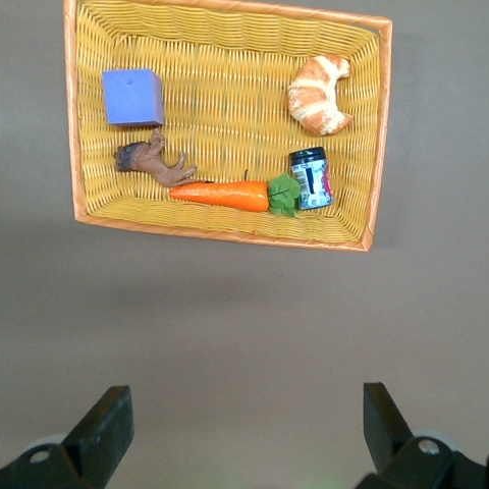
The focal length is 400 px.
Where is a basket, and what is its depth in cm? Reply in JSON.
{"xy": [226, 58], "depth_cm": 53.3}
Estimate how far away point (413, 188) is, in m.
0.56
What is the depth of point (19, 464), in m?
0.10
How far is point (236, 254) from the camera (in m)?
0.58
